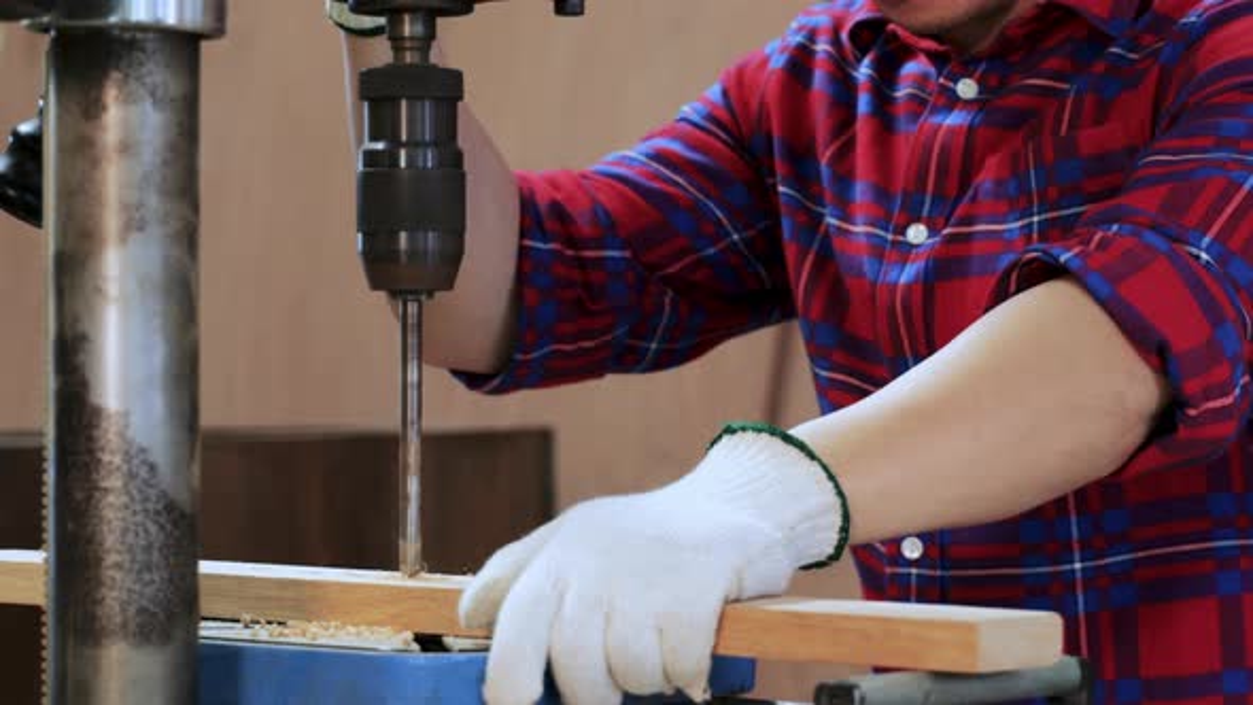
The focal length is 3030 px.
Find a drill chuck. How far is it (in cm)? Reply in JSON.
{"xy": [410, 179], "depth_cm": 142.2}
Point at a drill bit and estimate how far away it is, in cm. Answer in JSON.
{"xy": [410, 434], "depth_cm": 147.9}
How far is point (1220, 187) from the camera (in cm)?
163.6
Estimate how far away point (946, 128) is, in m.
1.888
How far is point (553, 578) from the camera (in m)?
1.336
